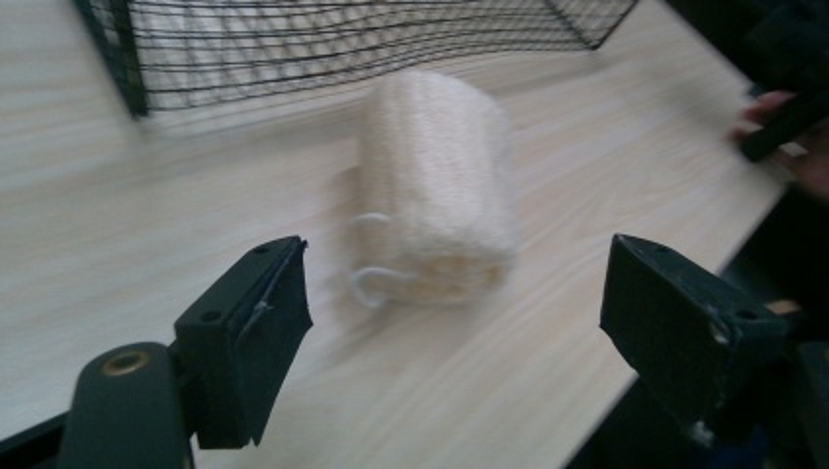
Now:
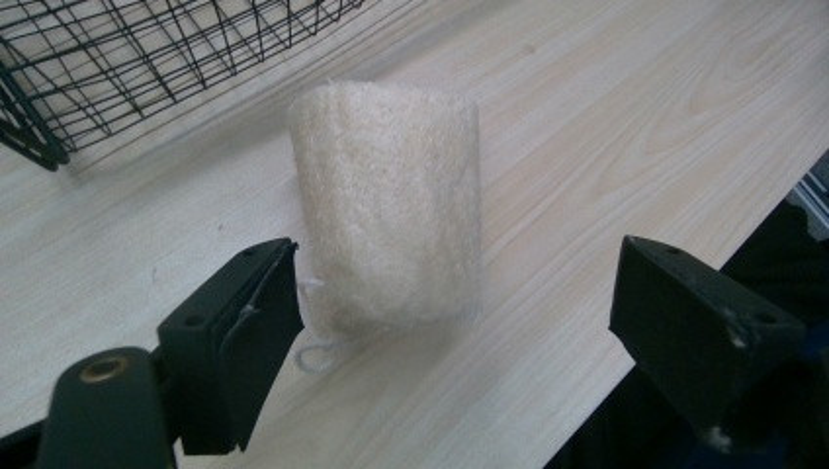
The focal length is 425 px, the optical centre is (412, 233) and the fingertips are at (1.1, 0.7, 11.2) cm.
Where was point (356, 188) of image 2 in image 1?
[431, 140]
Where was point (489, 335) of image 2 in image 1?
[503, 331]
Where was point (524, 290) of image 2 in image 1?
[530, 297]
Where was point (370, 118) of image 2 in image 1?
[447, 93]
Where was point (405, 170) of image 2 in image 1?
[469, 133]
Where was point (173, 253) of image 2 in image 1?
[219, 211]
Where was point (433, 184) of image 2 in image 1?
[487, 149]
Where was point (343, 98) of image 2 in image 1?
[425, 78]
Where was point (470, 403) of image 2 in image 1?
[487, 392]
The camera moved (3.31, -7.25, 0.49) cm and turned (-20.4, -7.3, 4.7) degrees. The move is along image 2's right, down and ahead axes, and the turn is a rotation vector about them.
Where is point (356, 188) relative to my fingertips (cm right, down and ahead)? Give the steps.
In image 1: (431, 140)
Lens distortion: small
Corrected for the turn = (431, 140) rotated by (20.4, 7.3, -4.7) degrees = (478, -47)
Shift in y = -47 - 188 = -235 px
Pixels from centre = -47 - 233 = -280 px
Depth = (focal length · move down - pixels from centre · move ahead) / shift = (425 · (-7.25) - (-280) · 0.49) / (-235) = (-3081.25 - (-137.2)) / (-235) = -2944.05 / (-235) = 12.5 cm
Right of the camera = (x - centre x) · depth / focal length = (356 - 412) · 12.5 / 425 = -1.6 cm
Down from the camera = (y - centre y) · depth / focal length = (188 - 233) · 12.5 / 425 = -1.3 cm
Offset = (right, down, depth) - fingertips = (-1.6, -1.3, 12.5) - (1.1, 0.7, 11.2) = (-2.7, -2.0, 1.3) cm
If I closed now, would that point be between the fingertips? no
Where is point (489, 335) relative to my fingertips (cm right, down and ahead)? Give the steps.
In image 1: (503, 331)
Lens distortion: small
Corrected for the turn = (503, 331) rotated by (20.4, 7.3, -4.7) degrees = (562, 168)
Shift in y = 168 - 335 = -167 px
Pixels from centre = 168 - 233 = -65 px
Depth = (focal length · move down - pixels from centre · move ahead) / shift = (425 · (-7.25) - (-65) · 0.49) / (-167) = (-3081.25 - (-31.85)) / (-167) = -3049.4 / (-167) = 18.3 cm
Right of the camera = (x - centre x) · depth / focal length = (489 - 412) · 18.3 / 425 = 3.3 cm
Down from the camera = (y - centre y) · depth / focal length = (335 - 233) · 18.3 / 425 = 4.4 cm
Offset = (right, down, depth) - fingertips = (3.3, 4.4, 18.3) - (1.1, 0.7, 11.2) = (2.2, 3.7, 7.1) cm
If I closed now, would that point be between the fingertips? no
